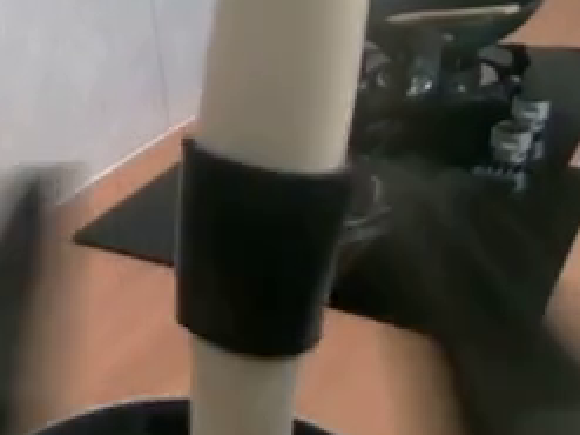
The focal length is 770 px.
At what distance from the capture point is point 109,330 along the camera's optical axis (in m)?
0.580

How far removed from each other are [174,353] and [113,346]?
5.0 centimetres

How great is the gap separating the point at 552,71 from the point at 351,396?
2.221ft

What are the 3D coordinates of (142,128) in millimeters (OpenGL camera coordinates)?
(-178, 107, -897)

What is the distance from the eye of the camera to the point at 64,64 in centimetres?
75.9

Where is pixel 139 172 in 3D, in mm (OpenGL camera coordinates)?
(-170, 51, -845)

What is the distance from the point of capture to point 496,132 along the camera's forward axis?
2.673ft

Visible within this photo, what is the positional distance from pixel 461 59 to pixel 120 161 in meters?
0.414

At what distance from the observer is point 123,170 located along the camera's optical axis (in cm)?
85.5

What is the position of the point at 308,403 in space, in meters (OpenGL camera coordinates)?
(0.010, -0.119, -0.497)

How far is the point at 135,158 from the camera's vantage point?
2.887 ft

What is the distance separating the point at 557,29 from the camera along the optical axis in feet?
3.912

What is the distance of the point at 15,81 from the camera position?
0.700 meters

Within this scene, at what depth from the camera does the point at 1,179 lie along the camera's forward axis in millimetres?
693

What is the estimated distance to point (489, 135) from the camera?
0.839m
